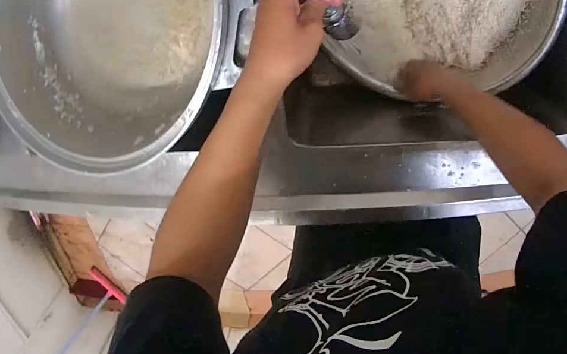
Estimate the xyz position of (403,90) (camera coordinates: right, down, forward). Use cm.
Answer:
(21.2, -15.0, 60.8)

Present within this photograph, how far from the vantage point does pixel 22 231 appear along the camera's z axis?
164.5 cm

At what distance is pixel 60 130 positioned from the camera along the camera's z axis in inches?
22.83

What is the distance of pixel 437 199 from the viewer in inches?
20.38

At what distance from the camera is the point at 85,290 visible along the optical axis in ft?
6.91

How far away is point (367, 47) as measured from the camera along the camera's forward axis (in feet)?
2.08

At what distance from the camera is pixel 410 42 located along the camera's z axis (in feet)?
2.11

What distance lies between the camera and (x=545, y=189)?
332mm

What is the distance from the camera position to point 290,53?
0.33 meters

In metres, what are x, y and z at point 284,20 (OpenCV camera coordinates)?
(0.000, -0.145, 0.317)

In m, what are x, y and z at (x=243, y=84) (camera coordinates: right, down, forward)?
(-0.039, -0.087, 0.340)

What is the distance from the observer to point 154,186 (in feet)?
1.88
